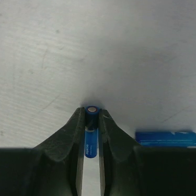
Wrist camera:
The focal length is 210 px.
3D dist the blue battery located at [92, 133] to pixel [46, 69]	2.1 inches.
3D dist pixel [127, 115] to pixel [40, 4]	3.6 inches.
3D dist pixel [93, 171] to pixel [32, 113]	2.9 inches.
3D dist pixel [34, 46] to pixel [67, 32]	0.9 inches.
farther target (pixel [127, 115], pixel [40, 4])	Pixel [127, 115].
